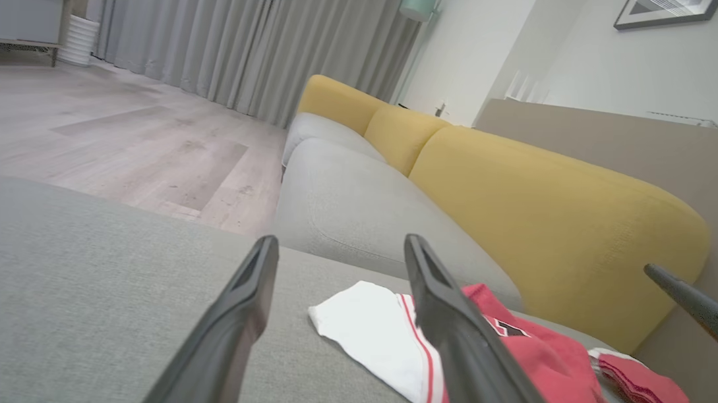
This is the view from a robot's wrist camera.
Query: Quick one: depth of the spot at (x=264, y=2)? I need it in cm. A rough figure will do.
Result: 315 cm.
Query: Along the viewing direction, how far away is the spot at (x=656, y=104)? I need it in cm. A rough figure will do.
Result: 127 cm.
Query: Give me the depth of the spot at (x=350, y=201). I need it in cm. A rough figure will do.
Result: 77 cm.
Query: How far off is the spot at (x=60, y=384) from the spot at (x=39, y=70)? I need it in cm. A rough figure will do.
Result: 272 cm.
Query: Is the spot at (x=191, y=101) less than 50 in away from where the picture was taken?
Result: No.
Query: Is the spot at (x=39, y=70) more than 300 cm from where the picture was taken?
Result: No.
